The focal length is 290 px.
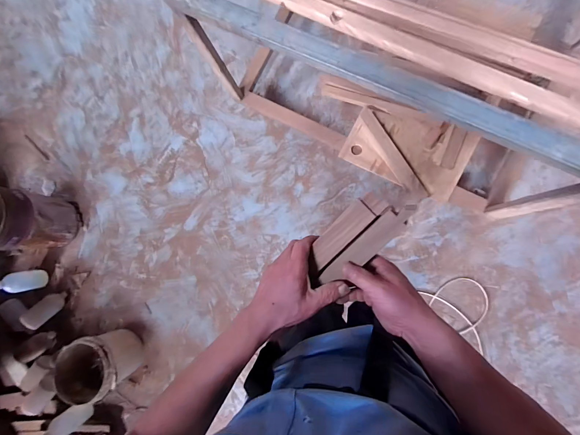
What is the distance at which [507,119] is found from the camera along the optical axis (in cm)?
61.3

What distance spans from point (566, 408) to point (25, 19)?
3.32 meters

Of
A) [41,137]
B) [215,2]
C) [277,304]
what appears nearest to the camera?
[277,304]

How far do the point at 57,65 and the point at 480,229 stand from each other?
240.9cm

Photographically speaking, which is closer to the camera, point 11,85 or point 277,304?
point 277,304

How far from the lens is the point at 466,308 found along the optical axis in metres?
1.21

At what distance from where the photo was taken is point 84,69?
1634 mm

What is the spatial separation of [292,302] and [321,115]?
46.86 inches

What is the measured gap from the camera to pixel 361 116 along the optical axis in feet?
3.79

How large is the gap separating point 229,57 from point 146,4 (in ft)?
2.09

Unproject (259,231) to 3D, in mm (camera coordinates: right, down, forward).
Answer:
(-146, 68, 1392)

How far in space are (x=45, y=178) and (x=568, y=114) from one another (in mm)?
2114

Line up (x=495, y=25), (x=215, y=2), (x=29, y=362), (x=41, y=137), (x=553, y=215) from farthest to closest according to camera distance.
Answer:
(x=41, y=137) > (x=29, y=362) > (x=553, y=215) > (x=495, y=25) > (x=215, y=2)

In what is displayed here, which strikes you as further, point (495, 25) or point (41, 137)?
point (41, 137)

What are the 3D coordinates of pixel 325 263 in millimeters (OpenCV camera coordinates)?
(50, 65, 413)

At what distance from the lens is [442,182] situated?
1097 millimetres

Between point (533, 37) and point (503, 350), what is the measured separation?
1212 mm

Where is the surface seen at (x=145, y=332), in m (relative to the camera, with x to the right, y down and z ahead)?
(-0.707, 0.561, 1.423)

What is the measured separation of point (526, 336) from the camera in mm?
1180

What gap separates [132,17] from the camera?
5.390ft

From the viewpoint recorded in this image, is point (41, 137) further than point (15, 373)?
Yes

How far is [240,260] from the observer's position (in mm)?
1425

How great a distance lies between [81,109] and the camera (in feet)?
5.33
